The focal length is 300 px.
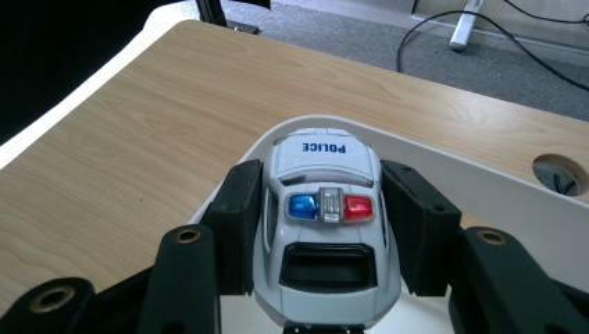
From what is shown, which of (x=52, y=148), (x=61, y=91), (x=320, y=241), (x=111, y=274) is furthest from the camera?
(x=61, y=91)

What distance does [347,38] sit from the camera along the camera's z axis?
58.35 inches

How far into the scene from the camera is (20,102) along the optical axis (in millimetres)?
904

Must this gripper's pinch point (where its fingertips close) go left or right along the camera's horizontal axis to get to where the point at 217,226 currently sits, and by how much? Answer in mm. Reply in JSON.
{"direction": "left", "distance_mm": 26}

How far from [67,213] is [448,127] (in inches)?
16.40

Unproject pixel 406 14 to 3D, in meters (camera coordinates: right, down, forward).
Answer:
(0.584, -0.788, 1.559)

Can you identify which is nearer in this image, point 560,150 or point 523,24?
point 560,150

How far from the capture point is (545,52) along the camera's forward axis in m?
1.340

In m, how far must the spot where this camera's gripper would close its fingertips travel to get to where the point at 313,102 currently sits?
0.275

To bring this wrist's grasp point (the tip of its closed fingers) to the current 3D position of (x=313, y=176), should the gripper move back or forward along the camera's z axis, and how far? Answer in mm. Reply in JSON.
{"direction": "back", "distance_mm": 35}

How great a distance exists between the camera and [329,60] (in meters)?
0.416

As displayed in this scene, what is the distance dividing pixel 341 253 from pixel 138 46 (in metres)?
1.428

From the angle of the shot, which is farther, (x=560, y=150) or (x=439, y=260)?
(x=560, y=150)

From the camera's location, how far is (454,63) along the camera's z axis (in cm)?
133.4

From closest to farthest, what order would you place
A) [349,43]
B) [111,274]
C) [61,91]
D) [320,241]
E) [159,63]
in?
[320,241] → [111,274] → [159,63] → [61,91] → [349,43]

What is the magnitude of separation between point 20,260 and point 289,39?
4.727 ft

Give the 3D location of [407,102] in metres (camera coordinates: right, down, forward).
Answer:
(0.137, -0.077, 0.364)

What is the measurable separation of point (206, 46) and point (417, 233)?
45.4 centimetres

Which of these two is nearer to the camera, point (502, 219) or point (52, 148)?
point (502, 219)

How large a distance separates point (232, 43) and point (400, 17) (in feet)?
4.598

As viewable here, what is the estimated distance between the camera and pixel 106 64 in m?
1.120

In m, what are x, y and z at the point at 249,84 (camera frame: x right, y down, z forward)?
(-0.059, -0.108, 0.398)

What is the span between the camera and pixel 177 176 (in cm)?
32.3

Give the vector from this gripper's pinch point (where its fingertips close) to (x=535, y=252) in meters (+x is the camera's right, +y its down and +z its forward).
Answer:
(0.113, 0.037, 0.038)

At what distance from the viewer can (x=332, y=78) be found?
39.6cm

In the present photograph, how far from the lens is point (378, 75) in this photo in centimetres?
39.2

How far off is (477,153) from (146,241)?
34.5 centimetres
